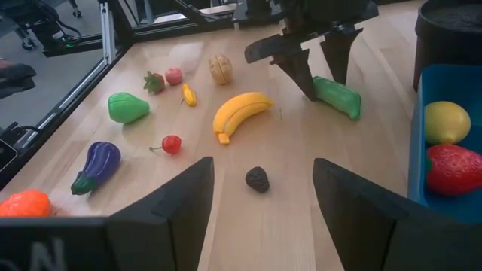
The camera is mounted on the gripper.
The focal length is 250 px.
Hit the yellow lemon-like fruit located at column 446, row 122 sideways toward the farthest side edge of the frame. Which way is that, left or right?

left

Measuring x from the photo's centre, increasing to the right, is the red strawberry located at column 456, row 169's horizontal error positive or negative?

positive

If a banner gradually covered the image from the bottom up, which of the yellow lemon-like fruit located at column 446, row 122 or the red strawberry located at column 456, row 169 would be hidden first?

the red strawberry

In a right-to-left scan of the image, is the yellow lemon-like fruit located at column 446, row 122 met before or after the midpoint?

before

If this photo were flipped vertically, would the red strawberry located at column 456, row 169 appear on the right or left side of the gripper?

right

